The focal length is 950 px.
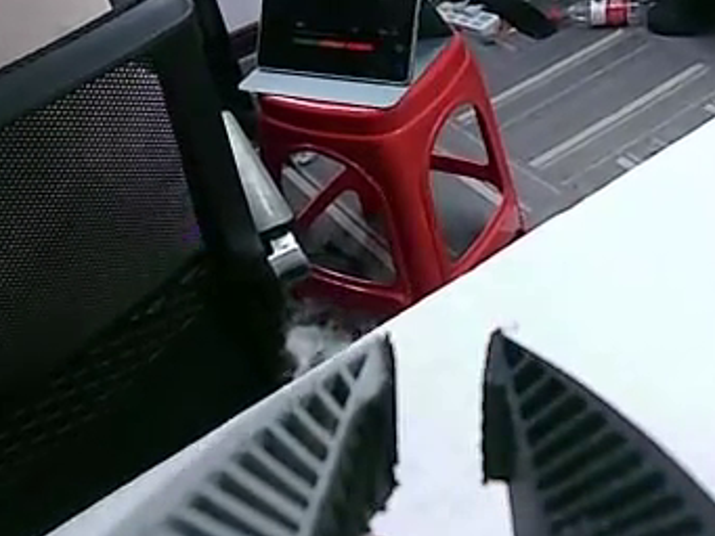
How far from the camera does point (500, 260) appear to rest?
535 mm

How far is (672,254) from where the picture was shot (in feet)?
1.678

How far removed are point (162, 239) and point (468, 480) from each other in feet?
1.017

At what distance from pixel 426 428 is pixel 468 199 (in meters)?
1.128

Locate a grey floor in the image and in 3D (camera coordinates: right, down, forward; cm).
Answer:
[619,99], at (50.2, -32.2, 177.6)

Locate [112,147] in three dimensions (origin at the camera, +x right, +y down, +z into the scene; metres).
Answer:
(-0.149, -0.074, 0.590)

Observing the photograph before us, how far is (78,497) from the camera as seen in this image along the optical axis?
2.405 feet

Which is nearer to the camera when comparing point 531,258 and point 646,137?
point 531,258

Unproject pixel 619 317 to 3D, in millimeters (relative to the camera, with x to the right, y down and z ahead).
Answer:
(136, 26, 492)

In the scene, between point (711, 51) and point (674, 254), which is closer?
point (674, 254)

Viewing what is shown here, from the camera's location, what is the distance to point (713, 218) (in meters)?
0.522

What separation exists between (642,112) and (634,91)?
0.065 meters

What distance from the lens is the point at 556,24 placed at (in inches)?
78.13

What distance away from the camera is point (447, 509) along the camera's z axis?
1.449 feet

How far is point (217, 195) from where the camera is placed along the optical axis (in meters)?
0.655

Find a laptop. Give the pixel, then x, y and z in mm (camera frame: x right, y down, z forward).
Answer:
(336, 15), at (-28, -325, 1211)

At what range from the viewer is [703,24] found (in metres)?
1.871

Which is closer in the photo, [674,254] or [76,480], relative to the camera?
[674,254]

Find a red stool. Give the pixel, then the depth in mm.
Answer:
(386, 153), 1172 mm

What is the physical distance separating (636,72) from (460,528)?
1.559 metres
